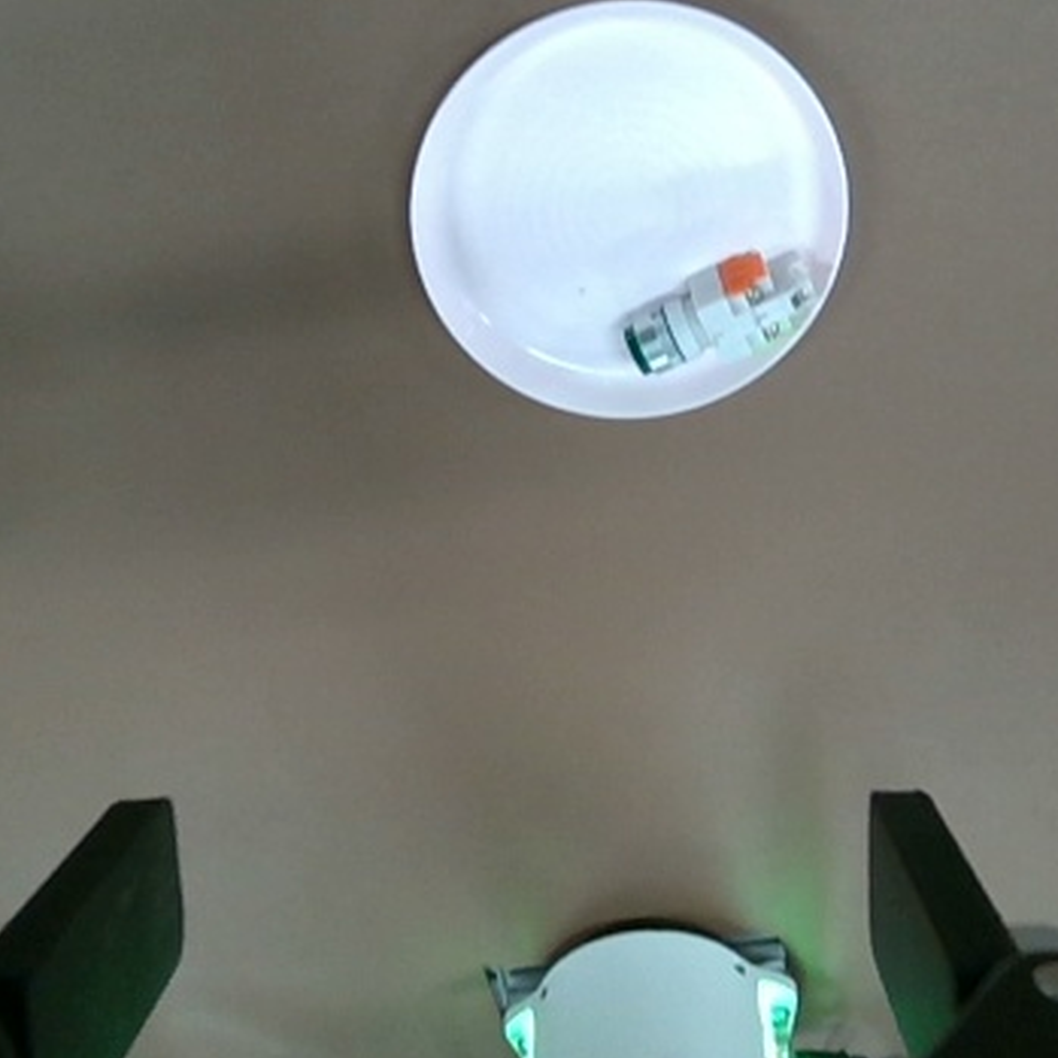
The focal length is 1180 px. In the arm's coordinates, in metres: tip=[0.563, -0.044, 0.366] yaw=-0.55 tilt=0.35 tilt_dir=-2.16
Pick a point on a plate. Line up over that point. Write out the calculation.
Plate: pixel (565, 189)
Going straight down, the gripper lands at: (574, 140)
Gap right in the picture ≈ -0.005 m
Gap up in the picture ≈ -0.021 m
Picture right, in the arm's axes = (cos(yaw), sin(yaw)) = (cos(-0.55), sin(-0.55)) = (0.853, -0.523)
Picture up, in the arm's axes = (-sin(yaw), cos(yaw)) = (0.523, 0.853)
Move = gap right × picture right + gap up × picture up = -0.005 × (0.853, -0.523) + (-0.021) × (0.523, 0.853) = (-0.015, -0.015) m
Target = tip + move = (0.563, -0.044) + (-0.015, -0.015) = (0.548, -0.059) m
Distance to move = √((-0.015)² + (-0.015)²) = 0.021 m
Lined up before moving (within 0.02 m)? 0.021 ≥ 0.02, so no
